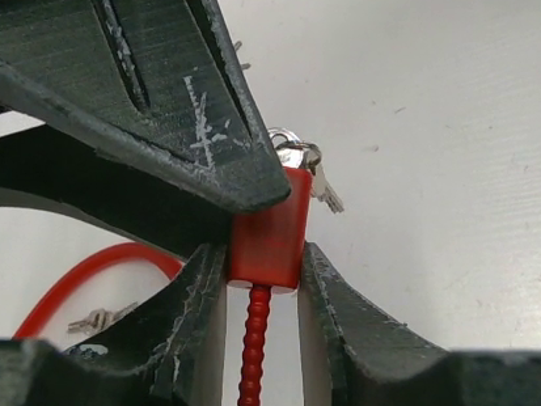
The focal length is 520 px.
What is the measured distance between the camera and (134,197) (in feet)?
0.541

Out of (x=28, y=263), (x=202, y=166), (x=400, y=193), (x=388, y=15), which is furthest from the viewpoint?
(x=28, y=263)

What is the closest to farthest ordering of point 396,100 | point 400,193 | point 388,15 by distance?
point 400,193
point 396,100
point 388,15

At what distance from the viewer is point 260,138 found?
114 mm

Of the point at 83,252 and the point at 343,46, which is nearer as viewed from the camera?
the point at 343,46

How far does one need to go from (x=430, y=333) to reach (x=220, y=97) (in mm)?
185

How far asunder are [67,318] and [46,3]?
0.321 m

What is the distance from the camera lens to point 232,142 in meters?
0.113

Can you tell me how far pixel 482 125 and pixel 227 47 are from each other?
0.214 meters

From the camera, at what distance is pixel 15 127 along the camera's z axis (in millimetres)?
582

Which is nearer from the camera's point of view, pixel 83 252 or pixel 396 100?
pixel 396 100

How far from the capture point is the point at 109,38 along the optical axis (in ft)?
0.383

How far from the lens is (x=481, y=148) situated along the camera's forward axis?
0.282 m

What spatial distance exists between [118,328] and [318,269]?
51 mm

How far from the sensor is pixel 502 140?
10.97 inches

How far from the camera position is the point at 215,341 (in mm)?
104

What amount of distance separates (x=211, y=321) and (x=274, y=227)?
3.6cm

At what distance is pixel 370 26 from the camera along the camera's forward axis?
368 millimetres

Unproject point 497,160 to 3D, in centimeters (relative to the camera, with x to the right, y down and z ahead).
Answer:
(12.1, -2.3, 27.5)

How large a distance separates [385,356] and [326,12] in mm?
370

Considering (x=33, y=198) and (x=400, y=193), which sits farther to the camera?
(x=400, y=193)

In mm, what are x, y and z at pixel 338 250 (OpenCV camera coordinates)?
(39, 28, 299)

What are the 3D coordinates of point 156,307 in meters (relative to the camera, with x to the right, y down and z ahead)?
(-0.021, 0.019, 0.095)
